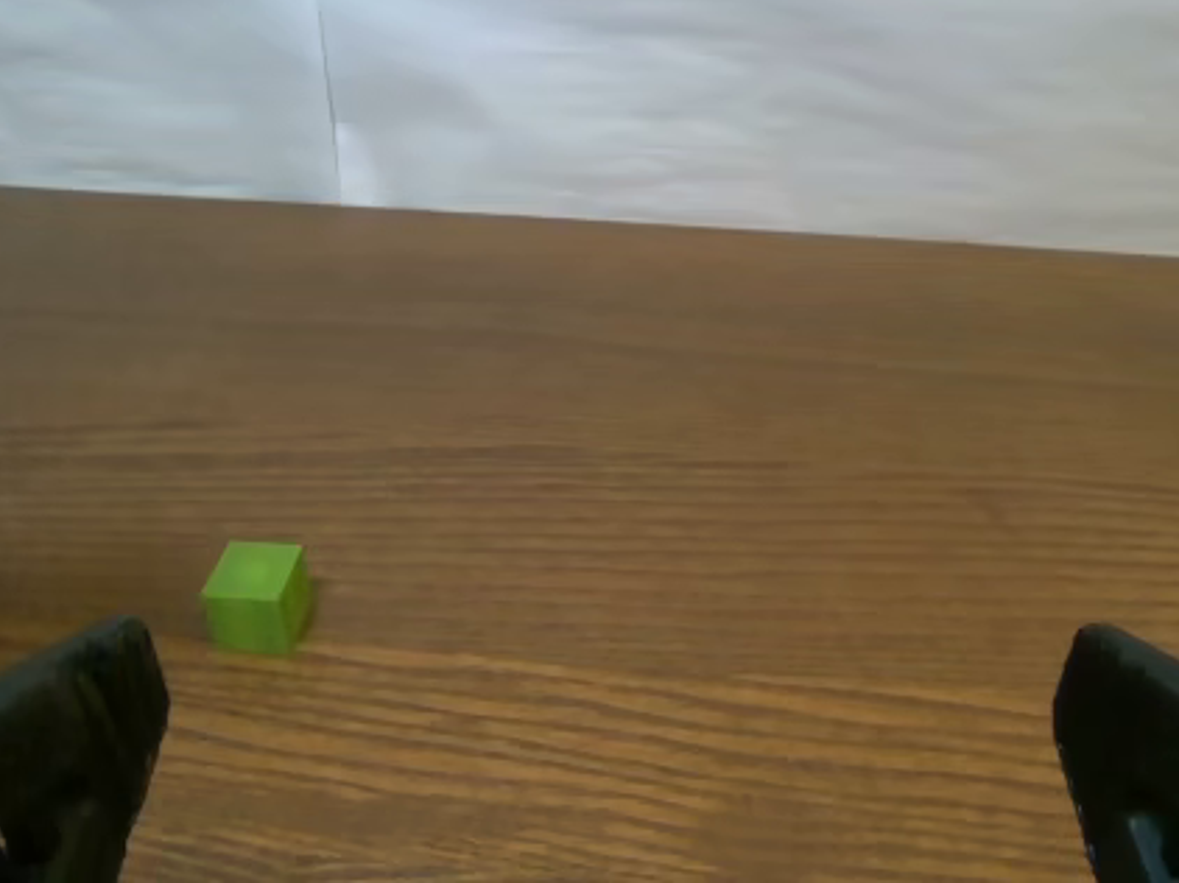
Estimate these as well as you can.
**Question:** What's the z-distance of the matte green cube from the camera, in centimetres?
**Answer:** 30.2

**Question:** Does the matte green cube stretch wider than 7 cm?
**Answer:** Nope

